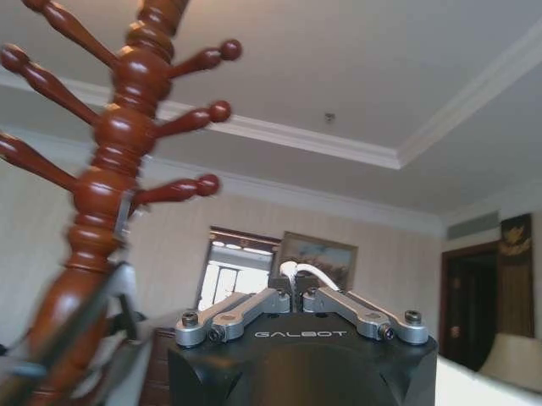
The depth at point (333, 203) is 3.71 meters.
In this image, the depth of point (299, 258) is roughly 3.53 meters.
The distance from point (75, 148) to point (299, 258) is 2.65 meters.
The distance between the camera and point (75, 148) comes out to 3.53 meters.
